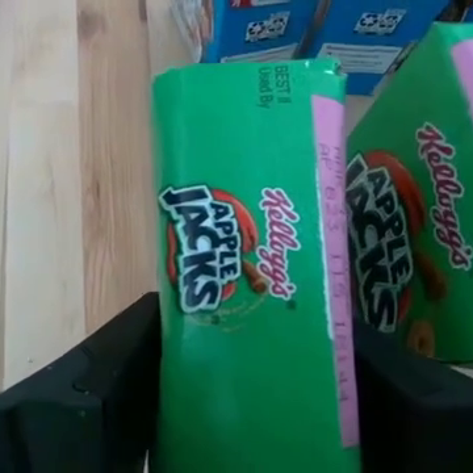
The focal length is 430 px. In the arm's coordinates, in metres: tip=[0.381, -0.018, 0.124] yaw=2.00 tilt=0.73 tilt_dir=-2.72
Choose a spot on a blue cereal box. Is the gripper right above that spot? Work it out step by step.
Blue cereal box: pixel (235, 30)
Where the gripper would land: (229, 311)
Gap right in the picture: about 0.008 m
Gap up in the picture: about 0.117 m
Picture right, in the arm's axes = (cos(yaw), sin(yaw)) = (cos(2.00), sin(2.00)) = (-0.416, 0.909)
Picture up, in the arm's axes = (-sin(yaw), cos(yaw)) = (-0.909, -0.416)
Move = gap right * picture right + gap up * picture up = 0.008 * (-0.416, 0.909) + 0.117 * (-0.909, -0.416) = (-0.110, -0.041) m
New position = tip + move = (0.381, -0.018) + (-0.110, -0.041) = (0.271, -0.059) m
Distance to move = sqrt((-0.110)^2 + (-0.041)^2) = 0.117 m
Lined up (within 0.02 m)? 0.117 >= 0.02, so no
